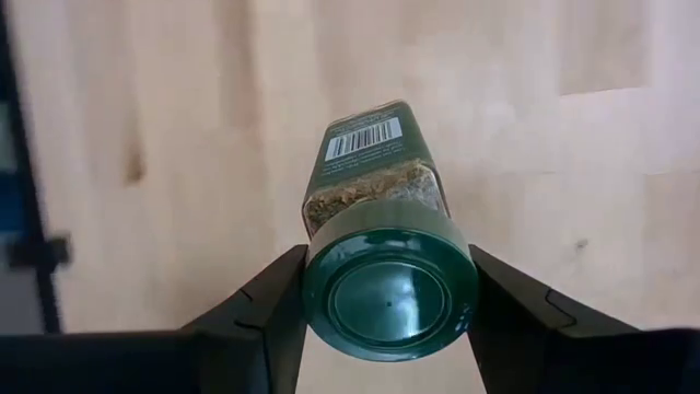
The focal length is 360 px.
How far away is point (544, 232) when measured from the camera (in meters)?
0.220

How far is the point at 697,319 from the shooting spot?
0.212m

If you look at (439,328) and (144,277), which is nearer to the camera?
(439,328)

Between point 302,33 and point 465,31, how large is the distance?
0.102 m

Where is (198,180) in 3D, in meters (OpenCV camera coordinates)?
(-0.108, -0.013, 0.250)

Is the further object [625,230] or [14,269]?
[14,269]

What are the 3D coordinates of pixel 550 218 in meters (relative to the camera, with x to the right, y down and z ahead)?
(0.125, 0.013, 0.218)

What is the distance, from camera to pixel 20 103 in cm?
26.5

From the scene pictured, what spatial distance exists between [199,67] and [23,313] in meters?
0.250

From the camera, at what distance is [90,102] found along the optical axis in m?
0.256

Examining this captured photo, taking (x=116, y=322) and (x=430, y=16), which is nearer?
(x=430, y=16)

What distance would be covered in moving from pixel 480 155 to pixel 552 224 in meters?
0.062

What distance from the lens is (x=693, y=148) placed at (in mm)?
203

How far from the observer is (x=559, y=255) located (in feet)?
0.722

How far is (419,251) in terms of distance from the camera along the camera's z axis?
7.7 cm

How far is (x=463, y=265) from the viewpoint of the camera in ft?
0.259

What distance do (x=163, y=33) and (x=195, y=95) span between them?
0.048m

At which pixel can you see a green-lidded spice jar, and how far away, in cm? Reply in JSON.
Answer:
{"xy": [377, 176], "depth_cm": 10.0}
